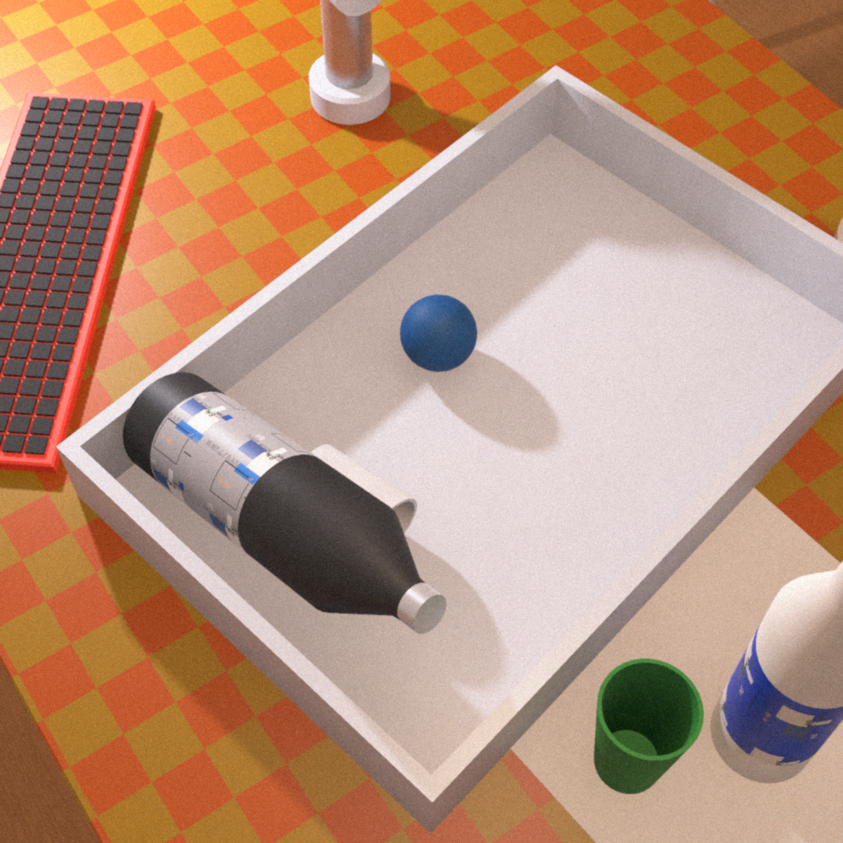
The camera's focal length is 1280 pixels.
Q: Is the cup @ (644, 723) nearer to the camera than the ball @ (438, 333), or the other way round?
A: cup
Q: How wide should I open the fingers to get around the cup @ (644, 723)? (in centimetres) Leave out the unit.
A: 6.9
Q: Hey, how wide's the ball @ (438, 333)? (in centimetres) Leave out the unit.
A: 6.5
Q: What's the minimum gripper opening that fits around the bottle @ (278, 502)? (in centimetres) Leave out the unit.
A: 8.5
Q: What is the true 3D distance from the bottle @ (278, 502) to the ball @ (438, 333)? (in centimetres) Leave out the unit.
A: 24.7
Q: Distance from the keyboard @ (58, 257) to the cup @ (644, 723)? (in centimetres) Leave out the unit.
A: 66.5
